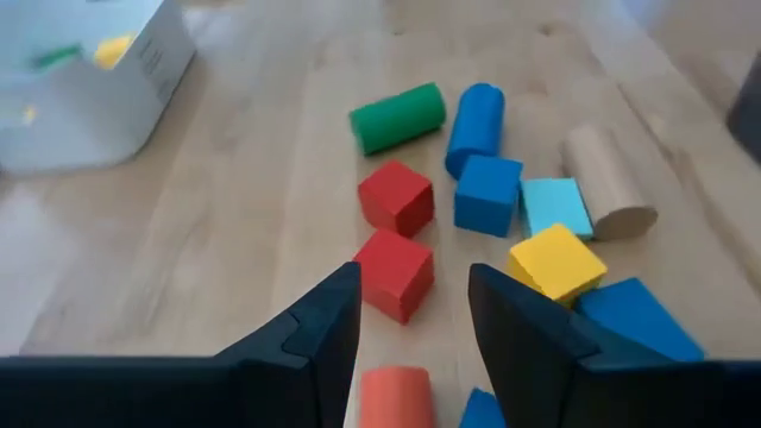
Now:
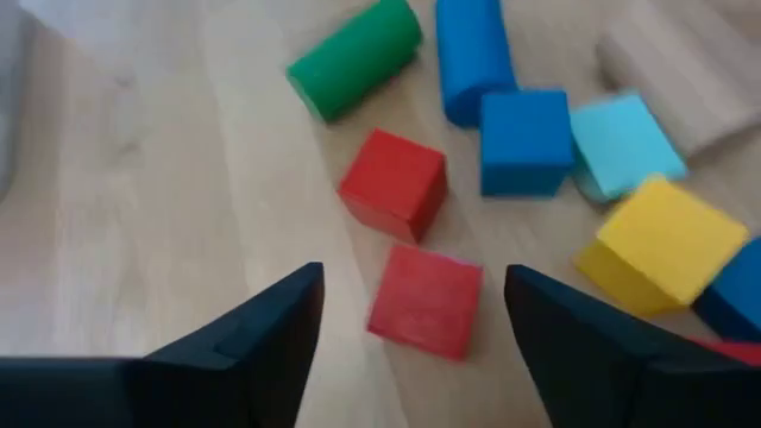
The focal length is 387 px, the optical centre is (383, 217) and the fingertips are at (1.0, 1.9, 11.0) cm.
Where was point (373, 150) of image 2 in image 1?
[387, 169]
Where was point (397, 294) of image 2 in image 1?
[373, 256]
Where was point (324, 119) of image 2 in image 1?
[364, 152]
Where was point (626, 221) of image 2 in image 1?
[530, 245]
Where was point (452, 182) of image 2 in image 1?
[437, 211]
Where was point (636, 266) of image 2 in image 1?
[528, 272]
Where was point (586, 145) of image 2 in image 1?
[529, 202]
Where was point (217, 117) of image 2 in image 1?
[295, 135]
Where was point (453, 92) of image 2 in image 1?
[451, 150]
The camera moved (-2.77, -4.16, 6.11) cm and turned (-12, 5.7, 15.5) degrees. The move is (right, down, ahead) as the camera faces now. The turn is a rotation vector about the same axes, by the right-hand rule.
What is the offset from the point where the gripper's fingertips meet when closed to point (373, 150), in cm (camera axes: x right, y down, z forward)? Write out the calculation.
Match in image 1: (387, 169)
Lens distortion: small
With the camera's turn undone = (387, 169) rotated by (12, -5.7, -15.5) degrees = (323, 90)
Shift in y = 90 - 150 = -60 px
Pixels from centre = 90 - 217 = -127 px
Depth = (focal length * move down - pixels from centre * move ahead) / shift = (387 * (-4.16) - (-127) * 6.11) / (-60) = (-1609.92 - (-775.97)) / (-60) = -833.95 / (-60) = 13.9 cm
Right of the camera = (x - centre x) * depth / focal length = (373 - 383) * 13.9 / 387 = -0.4 cm
Down from the camera = (y - centre y) * depth / focal length = (150 - 217) * 13.9 / 387 = -2.4 cm
From the fingertips = (right, down, depth) - fingertips = (-0.4, -2.4, 13.9) - (1.0, 1.9, 11.0) = (-1.4, -4.3, 2.9) cm
Between the fingers? no
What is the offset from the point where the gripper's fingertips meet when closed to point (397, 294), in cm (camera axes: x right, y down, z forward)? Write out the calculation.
Match in image 1: (373, 256)
Lens distortion: small
With the camera's turn undone = (373, 256) rotated by (12, -5.7, -15.5) degrees = (334, 182)
Shift in y = 182 - 294 = -112 px
Pixels from centre = 182 - 217 = -35 px
Depth = (focal length * move down - pixels from centre * move ahead) / shift = (387 * (-4.16) - (-35) * 6.11) / (-112) = (-1609.92 - (-213.85)) / (-112) = -1396.07 / (-112) = 12.5 cm
Right of the camera = (x - centre x) * depth / focal length = (397 - 383) * 12.5 / 387 = 0.5 cm
Down from the camera = (y - centre y) * depth / focal length = (294 - 217) * 12.5 / 387 = 2.5 cm
From the fingertips = (right, down, depth) - fingertips = (0.5, 2.5, 12.5) - (1.0, 1.9, 11.0) = (-0.5, 0.6, 1.5) cm
Between the fingers? maybe
